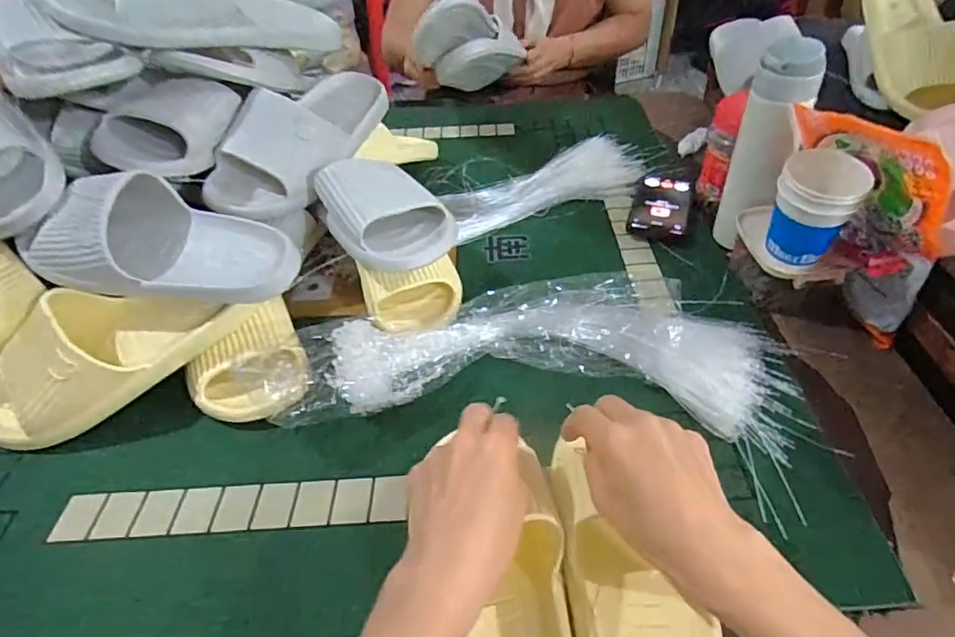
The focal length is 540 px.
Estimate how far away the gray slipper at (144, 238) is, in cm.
48.1
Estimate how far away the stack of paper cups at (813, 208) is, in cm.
50.6
